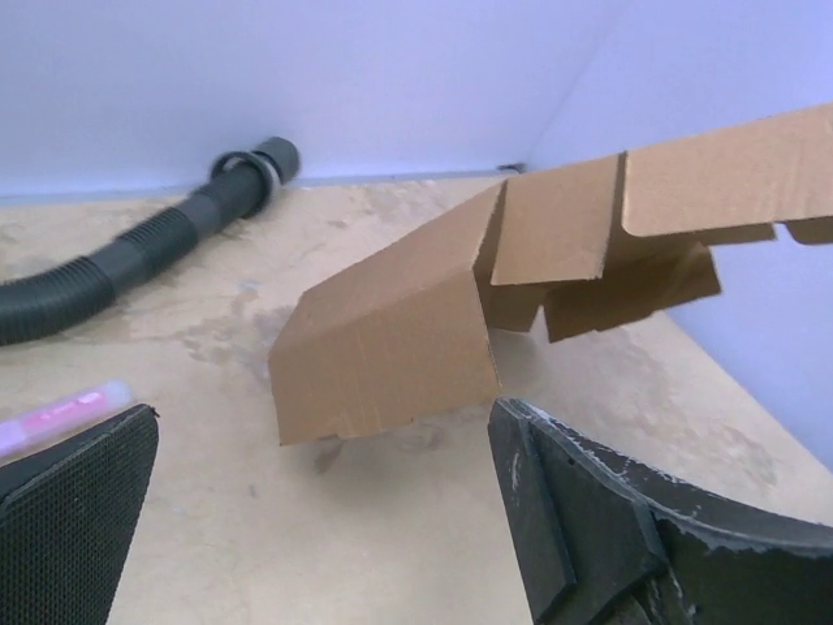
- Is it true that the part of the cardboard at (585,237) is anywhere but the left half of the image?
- Yes
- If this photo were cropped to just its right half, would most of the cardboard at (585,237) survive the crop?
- Yes
